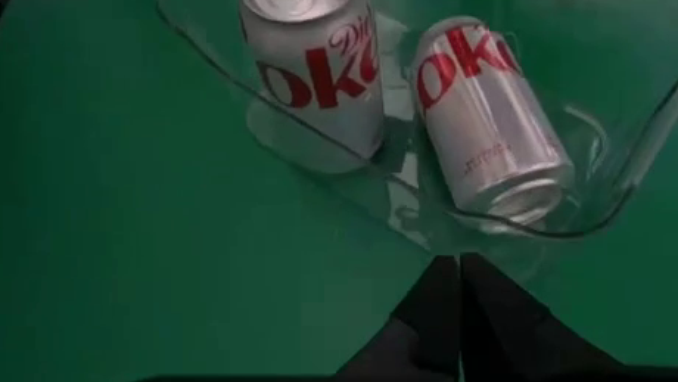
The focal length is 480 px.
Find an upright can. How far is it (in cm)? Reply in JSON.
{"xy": [298, 34], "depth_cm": 22.1}
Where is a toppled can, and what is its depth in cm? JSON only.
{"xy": [488, 117], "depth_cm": 25.1}
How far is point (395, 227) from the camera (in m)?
0.299
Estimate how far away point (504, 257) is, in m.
0.288
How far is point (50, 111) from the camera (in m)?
0.351
